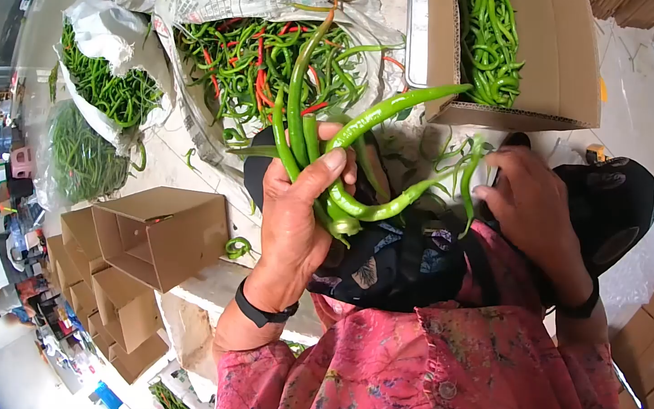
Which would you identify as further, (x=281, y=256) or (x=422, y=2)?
(x=422, y=2)

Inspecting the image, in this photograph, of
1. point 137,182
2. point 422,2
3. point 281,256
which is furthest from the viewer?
point 137,182

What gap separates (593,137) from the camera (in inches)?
18.85

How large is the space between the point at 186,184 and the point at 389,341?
2.945ft

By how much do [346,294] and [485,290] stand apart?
0.630 ft

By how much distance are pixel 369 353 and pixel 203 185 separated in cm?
80.8

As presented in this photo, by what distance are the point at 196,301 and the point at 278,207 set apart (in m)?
0.65

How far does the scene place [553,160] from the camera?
19.87 inches

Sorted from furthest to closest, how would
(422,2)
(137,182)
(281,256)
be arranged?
(137,182) → (422,2) → (281,256)

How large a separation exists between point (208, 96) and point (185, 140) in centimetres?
17.7

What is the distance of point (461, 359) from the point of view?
0.652ft

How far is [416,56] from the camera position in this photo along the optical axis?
520mm

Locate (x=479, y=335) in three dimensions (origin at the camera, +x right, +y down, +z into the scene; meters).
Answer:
(0.143, 0.132, 0.219)

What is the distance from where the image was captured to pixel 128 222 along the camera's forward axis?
2.864 ft

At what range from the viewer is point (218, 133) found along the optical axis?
2.603 feet

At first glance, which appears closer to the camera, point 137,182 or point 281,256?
point 281,256

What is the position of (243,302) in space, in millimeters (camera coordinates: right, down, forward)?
(-91, 106, 278)

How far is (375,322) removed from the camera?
0.933ft

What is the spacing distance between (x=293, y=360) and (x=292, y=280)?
0.12m

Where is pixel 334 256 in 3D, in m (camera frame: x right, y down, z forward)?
(0.010, 0.070, 0.368)

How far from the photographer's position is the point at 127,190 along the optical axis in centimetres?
109.9

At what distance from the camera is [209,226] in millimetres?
797
